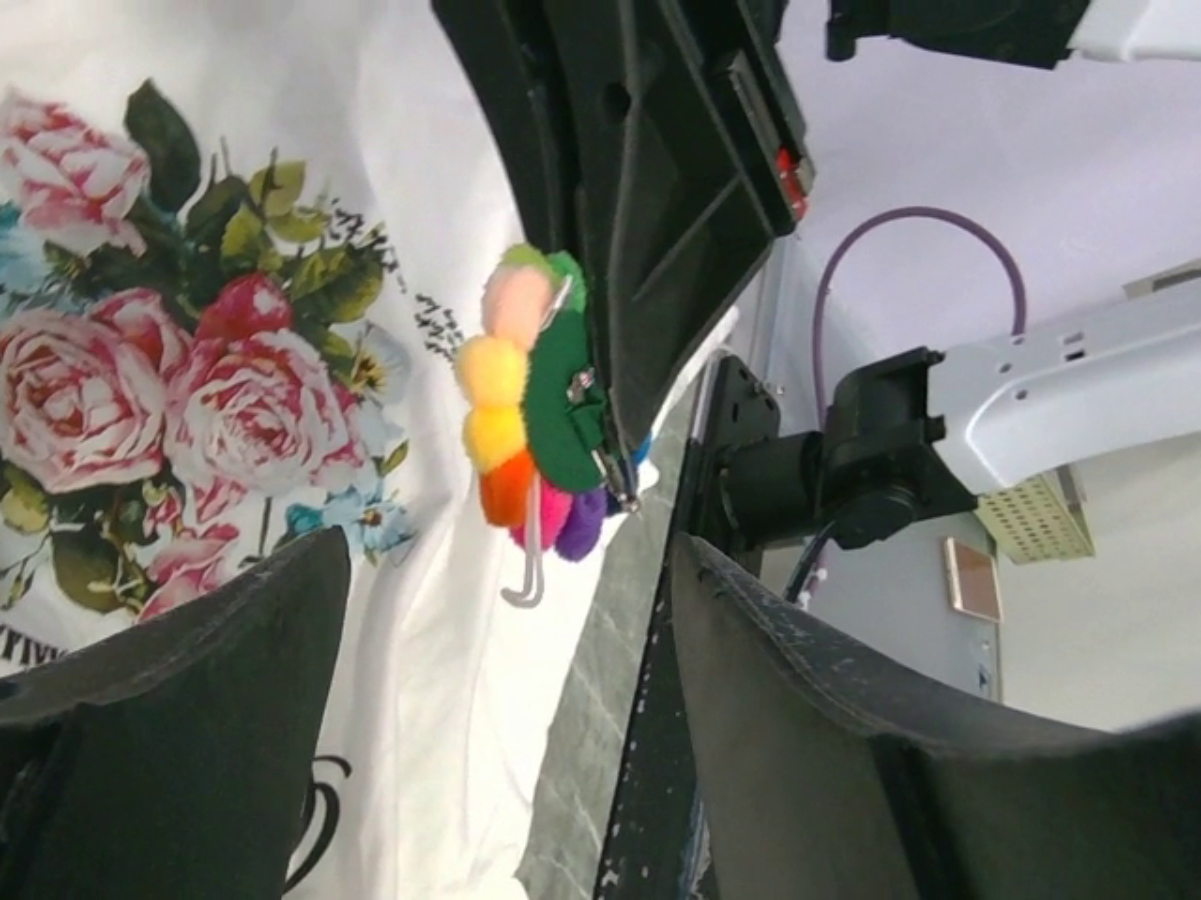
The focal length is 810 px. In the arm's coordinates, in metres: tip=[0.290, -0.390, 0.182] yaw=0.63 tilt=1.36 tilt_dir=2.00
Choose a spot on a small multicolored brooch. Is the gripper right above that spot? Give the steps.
Small multicolored brooch: pixel (522, 366)
Going straight down, the gripper lands at: (167, 645)
Error right in the image ≈ 0.004 m
Error up in the image ≈ 0.041 m
Image right, in the arm's axes = (cos(yaw), sin(yaw)) = (cos(0.63), sin(0.63)) = (0.808, 0.589)
Image up, in the arm's axes = (-sin(yaw), cos(yaw)) = (-0.589, 0.808)
Move = error right * image right + error up * image up = 0.004 * (0.808, 0.589) + 0.041 * (-0.589, 0.808) = (-0.021, 0.035) m
Target = tip + move = (0.290, -0.390) + (-0.021, 0.035) = (0.269, -0.355) m
Length of the move = sqrt((-0.021)^2 + 0.035^2) = 0.041 m
Lined up (within 0.02 m)? 0.041 >= 0.02, so no
